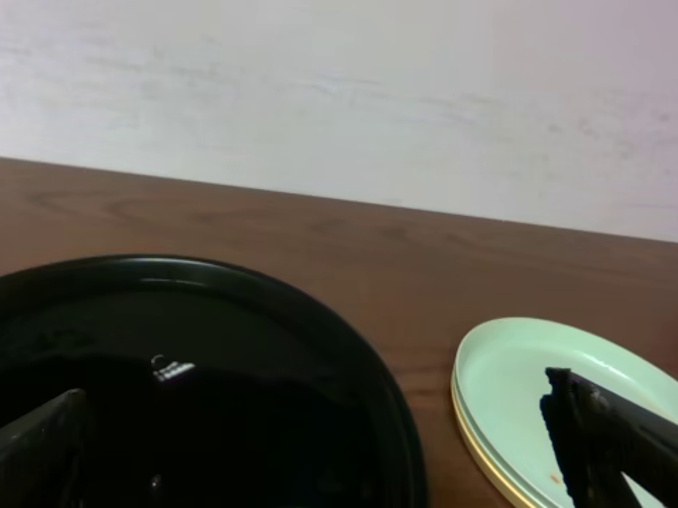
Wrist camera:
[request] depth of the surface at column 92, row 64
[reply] approximately 54.5 centimeters
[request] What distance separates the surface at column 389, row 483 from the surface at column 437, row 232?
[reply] approximately 40.0 centimeters
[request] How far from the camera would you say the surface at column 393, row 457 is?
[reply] approximately 26.8 centimeters
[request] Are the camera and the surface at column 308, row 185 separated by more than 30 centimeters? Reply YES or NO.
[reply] YES
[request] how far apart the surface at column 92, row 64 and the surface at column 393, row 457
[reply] approximately 56.2 centimeters
